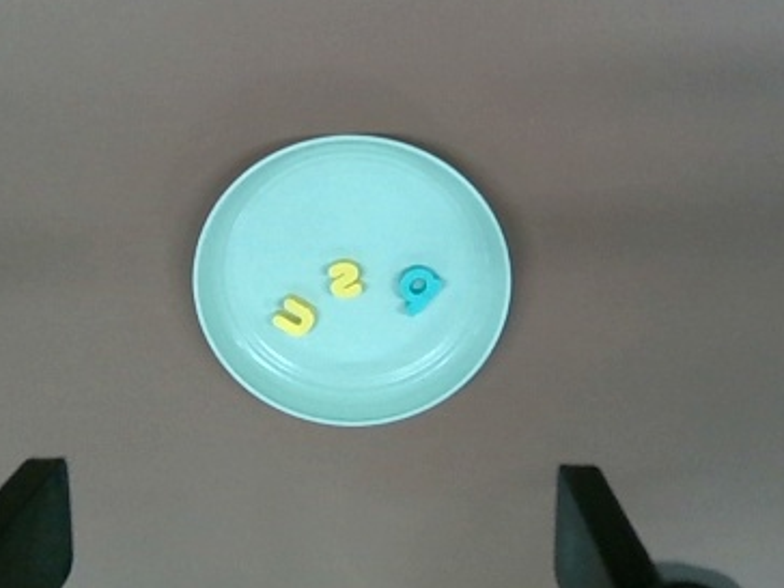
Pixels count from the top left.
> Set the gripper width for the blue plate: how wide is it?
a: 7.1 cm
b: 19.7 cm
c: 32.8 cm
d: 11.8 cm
b: 19.7 cm
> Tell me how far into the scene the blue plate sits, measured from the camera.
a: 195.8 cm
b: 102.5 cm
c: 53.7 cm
c: 53.7 cm
